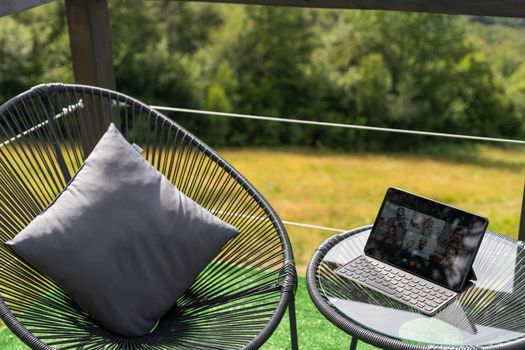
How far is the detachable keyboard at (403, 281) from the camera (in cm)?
143.9
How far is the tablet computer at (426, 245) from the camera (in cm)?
146.2
